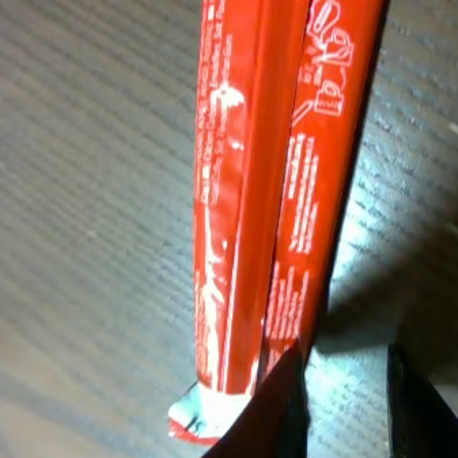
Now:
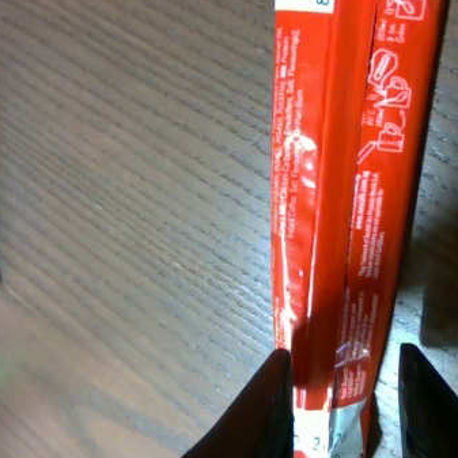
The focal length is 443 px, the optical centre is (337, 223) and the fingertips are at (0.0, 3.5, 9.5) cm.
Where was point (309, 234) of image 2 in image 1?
[235, 202]
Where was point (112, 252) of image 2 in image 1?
[16, 217]
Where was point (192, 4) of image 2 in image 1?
out of view
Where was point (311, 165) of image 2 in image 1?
[240, 123]
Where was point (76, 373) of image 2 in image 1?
out of view
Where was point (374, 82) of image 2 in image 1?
[313, 33]
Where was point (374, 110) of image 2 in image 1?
[312, 66]
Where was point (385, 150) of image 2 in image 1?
[322, 112]
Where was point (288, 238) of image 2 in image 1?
[212, 205]
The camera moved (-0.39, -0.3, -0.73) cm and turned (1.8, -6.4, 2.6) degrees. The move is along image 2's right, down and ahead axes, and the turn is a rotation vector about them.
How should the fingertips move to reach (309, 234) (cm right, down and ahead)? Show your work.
Same point in image 1: (235, 202)
Lens distortion: small
With the camera's turn undone = (235, 202) rotated by (-1.8, 6.4, -2.6) degrees = (286, 220)
Parallax in x = 286 − 309 = -23 px
Pixels from centre = 286 − 337 = -51 px
Depth = (focal length × move right − pixels from centre × move ahead) / parallax = (443 × (-0.39) − (-51) × (-0.73)) / (-23) = (-172.77 − 37.23) / (-23) = -210 / (-23) = 9.1 cm
Right of the camera = (x − centre x) × depth / focal length = (309 − 337) × 9.1 / 443 = -0.6 cm
Down from the camera = (y − centre y) × depth / focal length = (234 − 223) × 9.1 / 443 = 0.2 cm
Offset = (right, down, depth) − fingertips = (-0.6, 0.2, 9.1) − (0.0, 3.5, 9.5) = (-0.6, -3.3, -0.4) cm
Between the fingers? no
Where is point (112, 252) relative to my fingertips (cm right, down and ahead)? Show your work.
Same point in image 1: (16, 217)
Lens distortion: small
With the camera's turn undone = (16, 217) rotated by (-1.8, 6.4, -2.6) degrees = (86, 243)
Parallax in x = 86 − 112 = -26 px
Pixels from centre = 86 − 337 = -251 px
Depth = (focal length × move right − pixels from centre × move ahead) / parallax = (443 × (-0.39) − (-251) × (-0.73)) / (-26) = (-172.77 − 183.23) / (-26) = -356 / (-26) = 13.7 cm
Right of the camera = (x − centre x) × depth / focal length = (112 − 337) × 13.7 / 443 = -7.0 cm
Down from the camera = (y − centre y) × depth / focal length = (252 − 223) × 13.7 / 443 = 0.9 cm
Offset = (right, down, depth) − fingertips = (-7.0, 0.9, 13.7) − (0.0, 3.5, 9.5) = (-7.0, -2.6, 4.2) cm
Between the fingers? no
